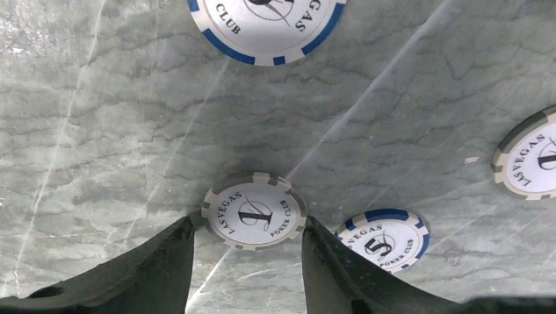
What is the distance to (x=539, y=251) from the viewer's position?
167 millimetres

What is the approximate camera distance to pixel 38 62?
10.6 cm

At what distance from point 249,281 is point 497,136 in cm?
11.7

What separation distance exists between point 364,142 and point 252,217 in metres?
0.051

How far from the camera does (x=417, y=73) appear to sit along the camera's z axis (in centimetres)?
11.3

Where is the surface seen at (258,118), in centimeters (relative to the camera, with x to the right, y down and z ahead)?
(-0.6, -1.2, 12.0)

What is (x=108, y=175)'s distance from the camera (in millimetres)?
132

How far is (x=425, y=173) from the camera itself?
13.7cm

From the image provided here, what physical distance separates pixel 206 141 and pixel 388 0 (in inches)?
2.64

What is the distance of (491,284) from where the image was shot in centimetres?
18.2

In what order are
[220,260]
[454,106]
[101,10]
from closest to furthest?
[101,10] < [454,106] < [220,260]

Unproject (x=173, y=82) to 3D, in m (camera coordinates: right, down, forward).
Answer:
(-0.031, -0.022, 0.111)

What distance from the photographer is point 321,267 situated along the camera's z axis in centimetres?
9.8

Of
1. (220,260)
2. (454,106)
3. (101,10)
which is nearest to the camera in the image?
(101,10)

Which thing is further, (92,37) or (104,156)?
(104,156)

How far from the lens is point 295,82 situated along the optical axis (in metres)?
0.113

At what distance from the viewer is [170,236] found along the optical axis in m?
0.113

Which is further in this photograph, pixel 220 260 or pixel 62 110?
pixel 220 260

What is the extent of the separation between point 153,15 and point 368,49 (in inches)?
2.31

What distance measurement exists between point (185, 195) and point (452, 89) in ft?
0.314

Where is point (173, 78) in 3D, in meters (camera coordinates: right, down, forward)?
(-0.031, -0.023, 0.110)

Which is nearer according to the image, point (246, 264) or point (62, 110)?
point (62, 110)

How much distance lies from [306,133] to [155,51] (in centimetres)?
5.2
